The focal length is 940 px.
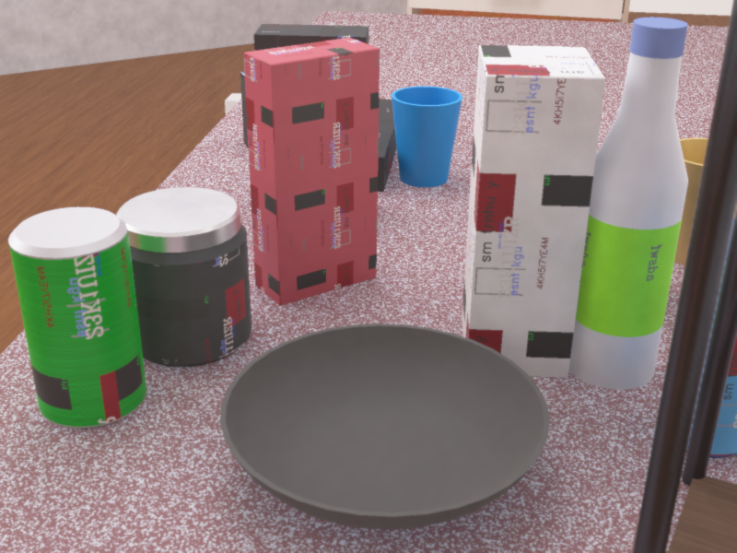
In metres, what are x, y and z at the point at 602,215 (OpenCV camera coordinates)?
(0.142, -0.037, 0.570)

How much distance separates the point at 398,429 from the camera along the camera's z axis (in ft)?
1.856

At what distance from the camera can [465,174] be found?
37.90 inches

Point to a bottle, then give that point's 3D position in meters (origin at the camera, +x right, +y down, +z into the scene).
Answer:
[633, 218], at (0.158, -0.034, 0.559)

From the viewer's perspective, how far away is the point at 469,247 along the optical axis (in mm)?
634

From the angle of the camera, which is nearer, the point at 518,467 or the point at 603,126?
the point at 518,467

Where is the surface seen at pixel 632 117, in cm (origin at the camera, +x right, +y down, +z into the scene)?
(15.5, -9.3, 54.9)

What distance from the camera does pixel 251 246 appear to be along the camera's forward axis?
2.637 ft

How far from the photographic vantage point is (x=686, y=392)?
32.9 cm

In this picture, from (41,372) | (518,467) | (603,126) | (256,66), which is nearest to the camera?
(518,467)

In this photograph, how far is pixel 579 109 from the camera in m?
0.541

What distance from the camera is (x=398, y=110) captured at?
2.951ft

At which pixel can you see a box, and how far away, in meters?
[313,166], 0.677 meters

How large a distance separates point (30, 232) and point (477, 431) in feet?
0.929

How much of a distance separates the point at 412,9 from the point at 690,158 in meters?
1.929

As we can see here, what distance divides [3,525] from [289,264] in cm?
28.2

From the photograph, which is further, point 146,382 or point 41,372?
point 146,382

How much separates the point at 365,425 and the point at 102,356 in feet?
0.529

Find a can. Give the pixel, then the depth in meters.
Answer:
(79, 315), 0.531 meters

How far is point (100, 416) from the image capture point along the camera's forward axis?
563 mm
